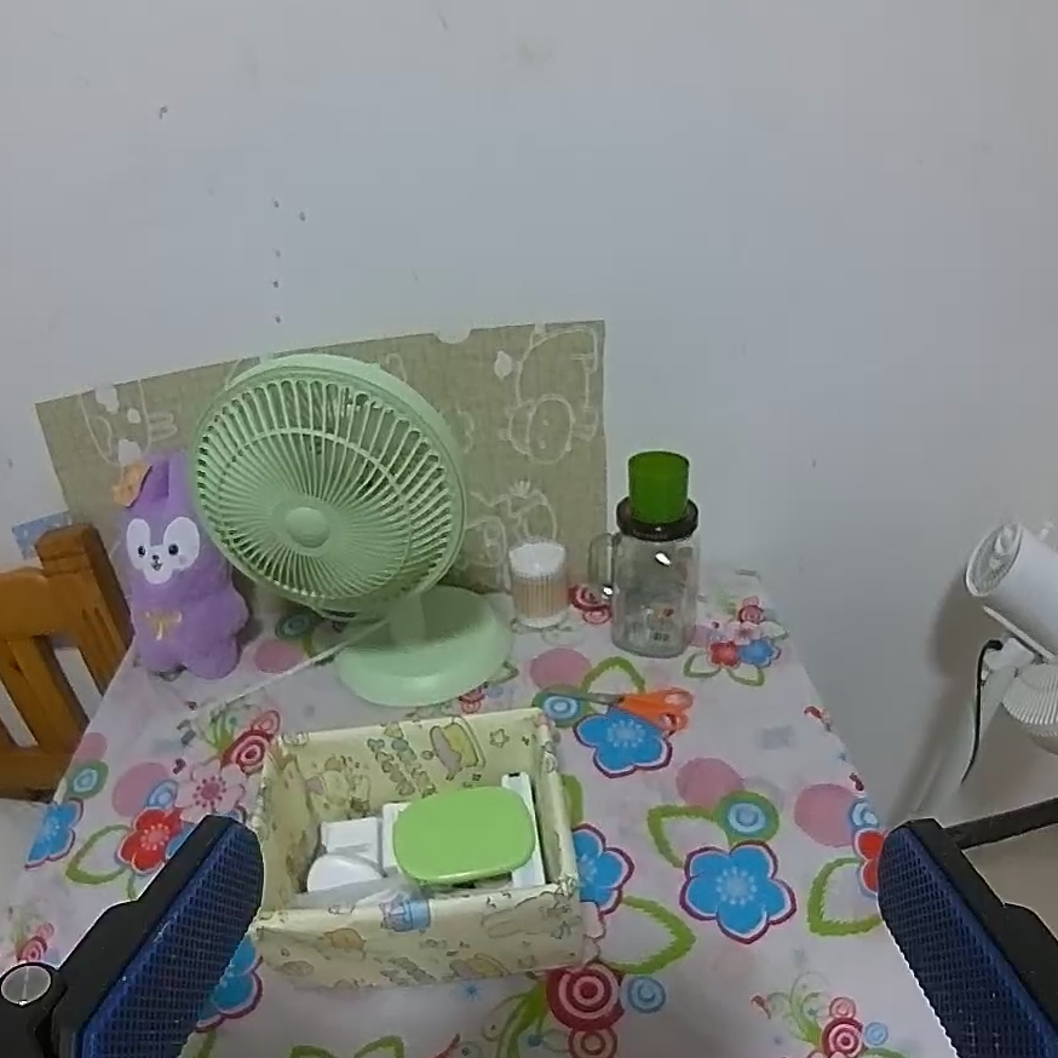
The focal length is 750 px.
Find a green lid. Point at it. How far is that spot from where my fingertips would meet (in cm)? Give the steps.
Where the fingertips would meet: at (574, 818), depth ≈ 12.9 cm
Green lid: at (657, 475), depth ≈ 60.1 cm
Ahead = object depth - fingertip depth = 60.1 - 12.9 = 47.2 cm
Right of the fingertips ≈ 7.2 cm
Down from the fingertips ≈ -14.9 cm
Distance = √(ahead² + right² + down²) = √(47.2² + 7.2² + (-14.9)²) = 50.0 cm
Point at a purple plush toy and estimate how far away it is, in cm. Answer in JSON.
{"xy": [187, 605], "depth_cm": 65.5}
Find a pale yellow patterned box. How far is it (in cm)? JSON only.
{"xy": [334, 775], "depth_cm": 50.5}
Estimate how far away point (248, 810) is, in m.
0.555
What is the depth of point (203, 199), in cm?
53.4
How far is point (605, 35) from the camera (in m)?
0.494
